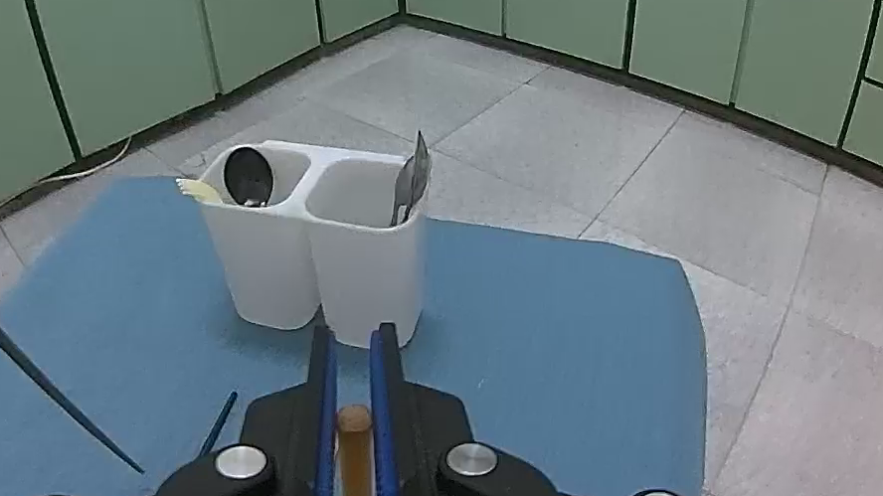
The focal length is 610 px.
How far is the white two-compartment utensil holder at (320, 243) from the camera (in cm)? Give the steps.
True span ≈ 14.3 cm
Edge pixels: (210, 232), (422, 255)
Apparent span = √((422 − 210)² + (255 − 232)²) = 213 px
Distance = focal length × true span / apparent span = 610 × 14.3 / 213 = 41.0 cm
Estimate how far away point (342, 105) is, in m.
1.856
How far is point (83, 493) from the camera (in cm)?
33.9
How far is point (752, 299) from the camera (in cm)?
104.3
